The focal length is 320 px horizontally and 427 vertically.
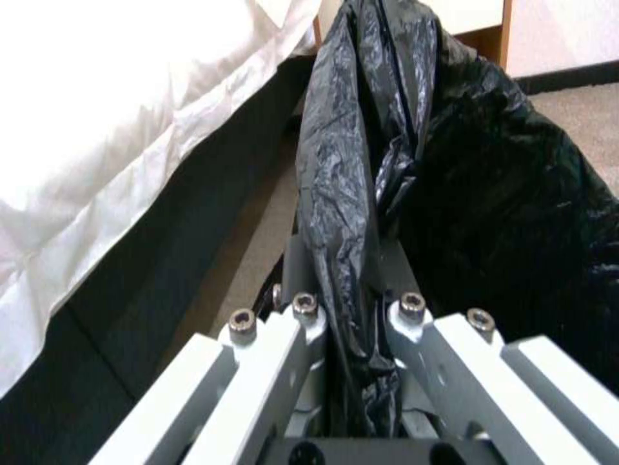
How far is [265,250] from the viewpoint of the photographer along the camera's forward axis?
801 millimetres

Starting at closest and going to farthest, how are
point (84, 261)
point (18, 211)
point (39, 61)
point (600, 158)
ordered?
point (18, 211) < point (39, 61) < point (84, 261) < point (600, 158)

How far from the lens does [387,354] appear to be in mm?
94

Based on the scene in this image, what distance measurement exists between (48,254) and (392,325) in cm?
24.6

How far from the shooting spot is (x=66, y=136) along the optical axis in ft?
0.751

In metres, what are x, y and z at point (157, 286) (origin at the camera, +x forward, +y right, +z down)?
(0.389, -0.187, 0.052)

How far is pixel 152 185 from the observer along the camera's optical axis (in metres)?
0.322

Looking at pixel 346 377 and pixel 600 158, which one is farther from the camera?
pixel 600 158

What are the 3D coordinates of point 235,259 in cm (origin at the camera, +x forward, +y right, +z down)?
(80.3, -18.5, 5.5)

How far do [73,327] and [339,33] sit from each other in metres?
0.320

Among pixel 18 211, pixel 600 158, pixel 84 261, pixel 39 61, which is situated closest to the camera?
pixel 18 211

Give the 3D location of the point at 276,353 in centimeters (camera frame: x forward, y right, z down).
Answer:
(7.8, -0.8, 2.3)

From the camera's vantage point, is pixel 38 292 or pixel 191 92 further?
pixel 191 92

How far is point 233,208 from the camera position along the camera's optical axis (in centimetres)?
54.9

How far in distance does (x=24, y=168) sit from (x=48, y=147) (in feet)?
0.065

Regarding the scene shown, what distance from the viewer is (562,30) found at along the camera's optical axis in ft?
2.932

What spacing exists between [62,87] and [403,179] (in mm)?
257

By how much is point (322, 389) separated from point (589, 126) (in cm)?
106.3

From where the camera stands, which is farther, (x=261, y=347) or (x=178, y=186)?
(x=178, y=186)

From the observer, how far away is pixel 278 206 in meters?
0.908

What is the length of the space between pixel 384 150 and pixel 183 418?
9.4 centimetres

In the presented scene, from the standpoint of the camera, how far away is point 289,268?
0.112 m

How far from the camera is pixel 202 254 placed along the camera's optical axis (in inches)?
18.48
